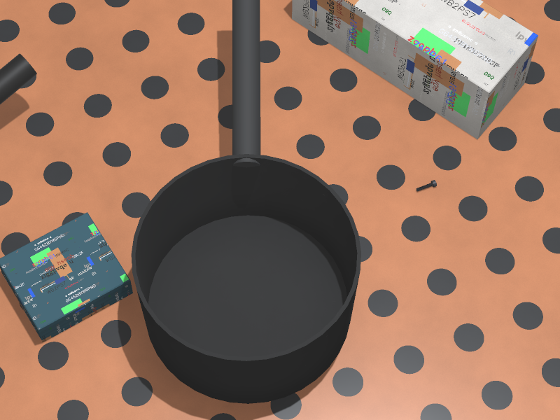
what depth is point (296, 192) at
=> 111.7 centimeters
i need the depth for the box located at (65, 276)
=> 111.7 centimeters
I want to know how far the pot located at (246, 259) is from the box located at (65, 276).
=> 14.6 centimeters
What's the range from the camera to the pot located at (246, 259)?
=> 114.9 centimeters
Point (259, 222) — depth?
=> 116.5 centimeters
